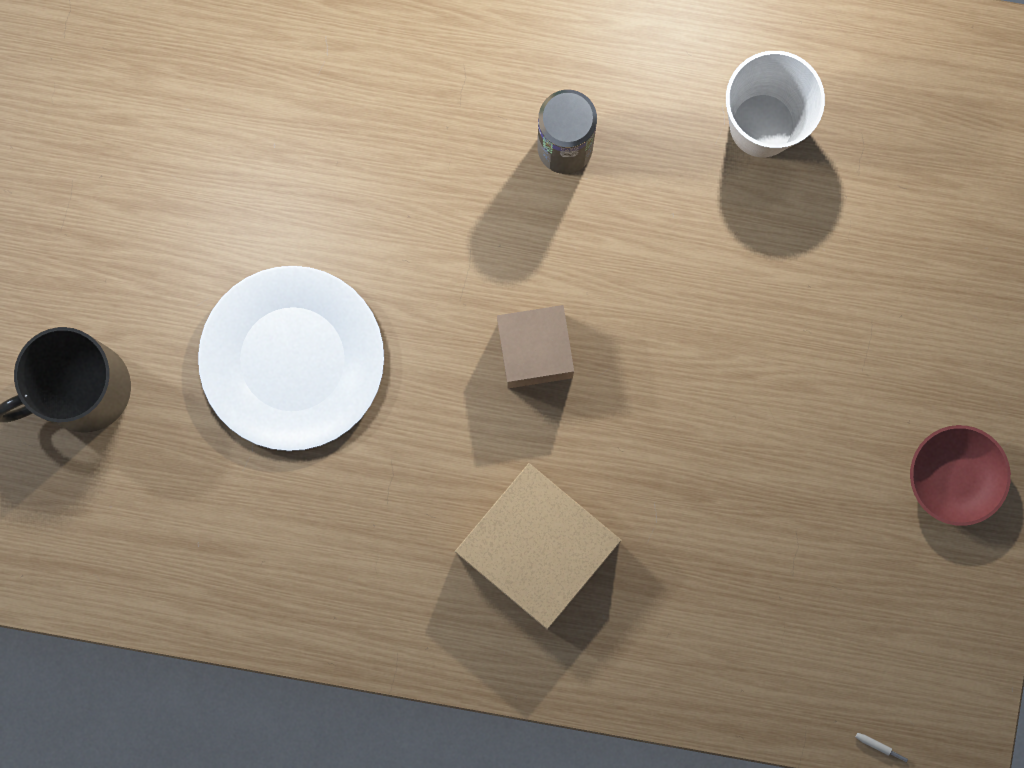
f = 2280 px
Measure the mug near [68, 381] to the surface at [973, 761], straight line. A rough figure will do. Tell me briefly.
The 3D distance between the mug near [68, 381] and the surface at [973, 761] comes to 92 cm.
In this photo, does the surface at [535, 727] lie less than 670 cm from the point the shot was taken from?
Yep
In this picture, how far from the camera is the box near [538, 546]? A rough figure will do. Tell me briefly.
The distance from the camera to the box near [538, 546] is 210 cm.
